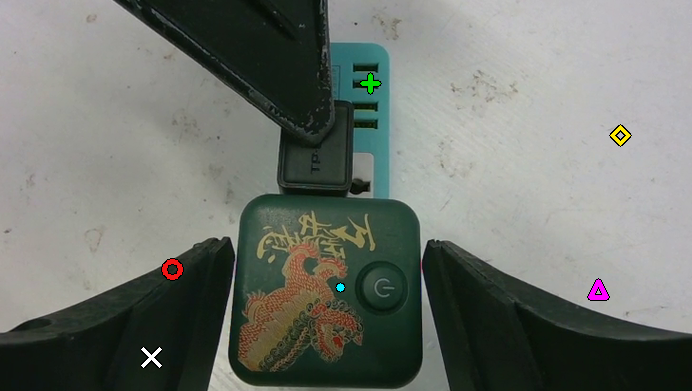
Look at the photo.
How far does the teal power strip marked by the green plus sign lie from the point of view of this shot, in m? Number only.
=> 0.211
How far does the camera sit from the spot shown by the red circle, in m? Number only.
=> 0.108
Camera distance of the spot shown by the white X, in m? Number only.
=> 0.084
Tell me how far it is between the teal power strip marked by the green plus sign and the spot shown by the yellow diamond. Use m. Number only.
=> 0.144
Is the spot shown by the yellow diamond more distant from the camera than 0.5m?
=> No.
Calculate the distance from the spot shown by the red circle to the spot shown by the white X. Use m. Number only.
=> 0.029
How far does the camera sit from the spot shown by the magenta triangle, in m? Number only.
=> 0.208
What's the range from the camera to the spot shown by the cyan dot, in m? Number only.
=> 0.119
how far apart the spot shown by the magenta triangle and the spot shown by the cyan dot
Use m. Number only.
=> 0.158
